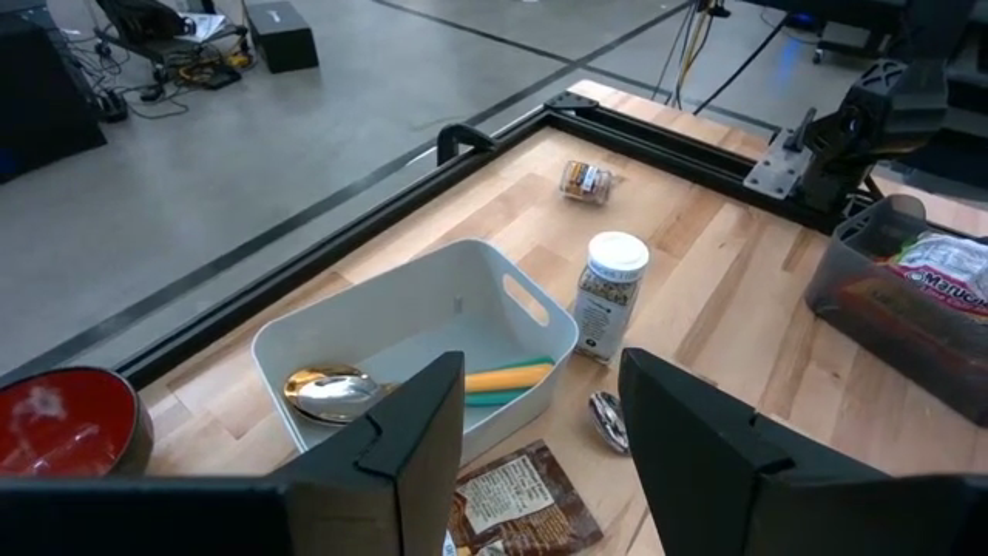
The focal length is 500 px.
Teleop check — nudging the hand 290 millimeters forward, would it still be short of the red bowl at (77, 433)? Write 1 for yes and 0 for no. 0
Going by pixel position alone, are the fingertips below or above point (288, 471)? above
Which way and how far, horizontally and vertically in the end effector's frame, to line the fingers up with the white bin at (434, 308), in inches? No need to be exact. left by 3 inches, then down by 4 inches
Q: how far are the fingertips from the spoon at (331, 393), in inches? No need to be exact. 11 inches
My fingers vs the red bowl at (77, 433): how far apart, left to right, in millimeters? left by 286 millimeters
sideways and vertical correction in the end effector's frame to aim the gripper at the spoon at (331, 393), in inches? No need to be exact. left by 5 inches, then down by 6 inches
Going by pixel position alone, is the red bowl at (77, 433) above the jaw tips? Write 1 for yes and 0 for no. 0
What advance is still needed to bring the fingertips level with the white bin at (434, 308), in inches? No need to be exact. 12 inches
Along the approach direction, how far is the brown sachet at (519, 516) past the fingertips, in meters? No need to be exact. 0.16 meters
